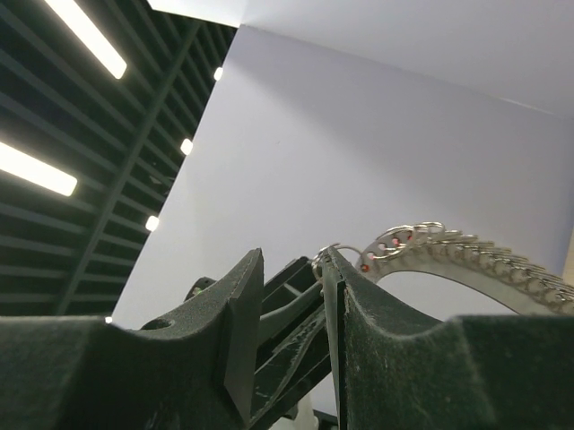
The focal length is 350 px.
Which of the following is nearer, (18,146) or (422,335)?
(422,335)

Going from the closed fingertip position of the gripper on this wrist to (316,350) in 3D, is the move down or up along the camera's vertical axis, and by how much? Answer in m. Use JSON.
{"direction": "down", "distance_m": 0.064}

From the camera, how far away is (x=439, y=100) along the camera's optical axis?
873 millimetres

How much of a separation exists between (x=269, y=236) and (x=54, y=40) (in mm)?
1534

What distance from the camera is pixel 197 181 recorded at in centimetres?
88.2

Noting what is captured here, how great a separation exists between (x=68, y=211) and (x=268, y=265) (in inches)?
68.21

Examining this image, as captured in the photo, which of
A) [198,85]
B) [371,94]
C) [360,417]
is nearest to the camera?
[360,417]

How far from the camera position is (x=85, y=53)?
5.774 feet

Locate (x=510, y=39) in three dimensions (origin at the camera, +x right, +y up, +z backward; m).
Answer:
(0.434, 0.359, -0.693)

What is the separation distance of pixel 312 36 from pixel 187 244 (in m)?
0.609

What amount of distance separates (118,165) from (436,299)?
2167mm

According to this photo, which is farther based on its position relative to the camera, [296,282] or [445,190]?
[445,190]

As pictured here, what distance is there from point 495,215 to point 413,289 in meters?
0.261

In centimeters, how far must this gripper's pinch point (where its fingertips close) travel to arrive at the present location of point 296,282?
8.7

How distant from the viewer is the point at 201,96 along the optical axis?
293.0 cm

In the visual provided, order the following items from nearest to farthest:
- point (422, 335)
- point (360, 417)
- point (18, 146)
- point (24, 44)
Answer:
point (422, 335), point (360, 417), point (24, 44), point (18, 146)

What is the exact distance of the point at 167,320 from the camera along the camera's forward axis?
0.075 meters

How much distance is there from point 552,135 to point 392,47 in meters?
0.438

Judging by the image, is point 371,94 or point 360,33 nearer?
point 360,33

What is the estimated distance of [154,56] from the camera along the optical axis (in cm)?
225.9

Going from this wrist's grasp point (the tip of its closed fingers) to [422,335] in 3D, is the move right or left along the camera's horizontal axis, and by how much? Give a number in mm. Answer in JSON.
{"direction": "right", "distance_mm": 16}

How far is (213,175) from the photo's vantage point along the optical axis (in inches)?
34.71

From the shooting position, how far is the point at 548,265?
0.774m

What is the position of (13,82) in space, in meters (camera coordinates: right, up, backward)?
(-1.188, 0.582, -1.479)

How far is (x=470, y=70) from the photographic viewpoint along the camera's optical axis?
2.657 feet

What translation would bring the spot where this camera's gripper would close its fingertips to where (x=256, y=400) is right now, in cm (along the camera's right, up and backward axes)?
(-2.0, -8.9, -5.2)

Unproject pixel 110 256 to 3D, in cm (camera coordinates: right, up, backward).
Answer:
(-132.6, -26.9, -254.3)
